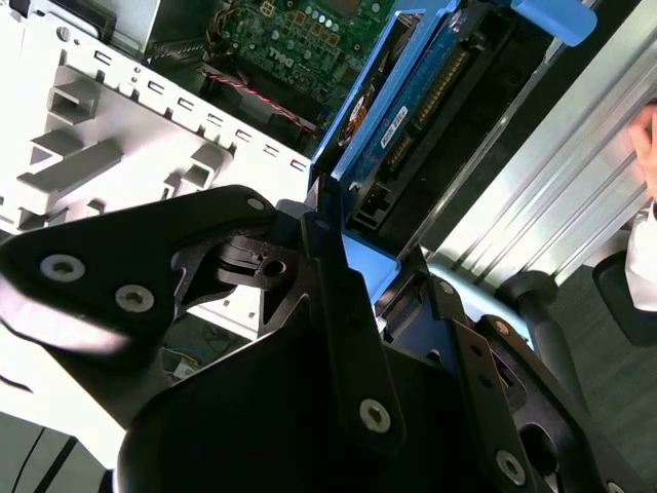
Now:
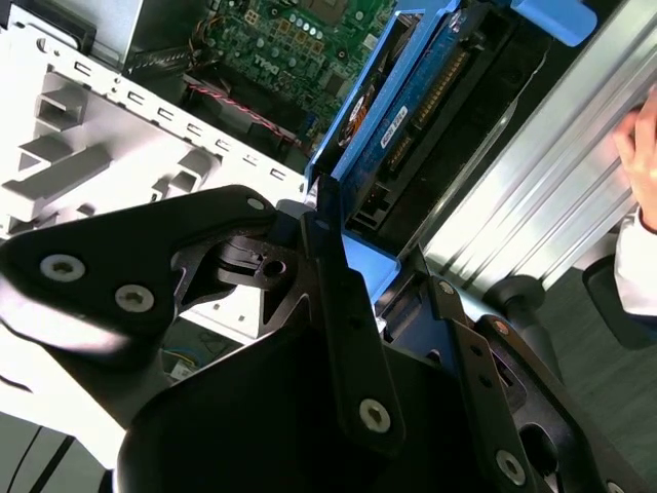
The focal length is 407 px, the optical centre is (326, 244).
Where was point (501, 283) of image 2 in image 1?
[513, 279]
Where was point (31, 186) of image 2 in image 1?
[44, 179]
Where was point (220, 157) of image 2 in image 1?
[233, 151]
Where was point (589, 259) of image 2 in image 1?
[600, 256]
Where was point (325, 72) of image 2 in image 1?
[341, 65]
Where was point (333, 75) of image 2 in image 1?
[348, 68]
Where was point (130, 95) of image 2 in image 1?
[150, 84]
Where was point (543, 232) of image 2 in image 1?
[556, 227]
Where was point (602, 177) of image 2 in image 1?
[615, 172]
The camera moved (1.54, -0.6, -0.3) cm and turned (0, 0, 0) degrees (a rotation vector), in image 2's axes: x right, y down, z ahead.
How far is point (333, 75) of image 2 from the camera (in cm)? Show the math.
Same point in image 1: (348, 68)
Lens distortion: small
Corrected for the turn = (348, 68) rotated by (0, 0, 0) degrees = (348, 68)
Shift in x = 348 − 333 = 15 px
Pixels from centre = 348 − 326 = 22 px
Depth = (focal length × move right − pixels from centre × move ahead) / shift = (407 × 1.54 − 22 × (-0.3)) / 15 = (626.78 − (-6.6)) / 15 = 633.38 / 15 = 42.2 cm
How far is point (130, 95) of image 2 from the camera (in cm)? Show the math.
Same point in image 1: (150, 84)
Lens distortion: small
Corrected for the turn = (150, 84) rotated by (0, 0, 0) degrees = (150, 84)
Shift in x = 150 − 130 = 20 px
Pixels from centre = 150 − 326 = -176 px
Depth = (focal length × move right − pixels from centre × move ahead) / shift = (407 × 1.54 − (-176) × (-0.3)) / 20 = (626.78 − 52.8) / 20 = 573.98 / 20 = 28.7 cm
